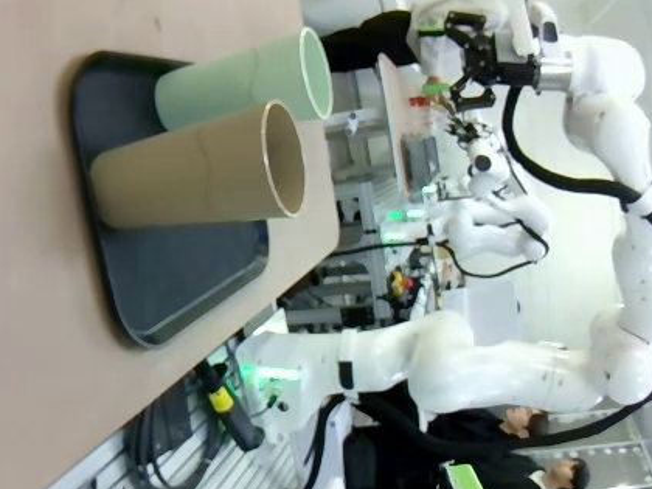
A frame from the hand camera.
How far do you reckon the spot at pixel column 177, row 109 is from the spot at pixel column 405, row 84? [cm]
232.3 centimeters
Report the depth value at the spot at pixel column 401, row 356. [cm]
93.4 centimeters
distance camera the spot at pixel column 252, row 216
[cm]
40.0 centimeters
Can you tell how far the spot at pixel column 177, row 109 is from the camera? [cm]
51.8 centimeters
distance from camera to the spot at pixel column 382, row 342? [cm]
95.5 centimeters
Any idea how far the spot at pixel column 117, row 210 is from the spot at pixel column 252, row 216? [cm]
11.0 centimeters
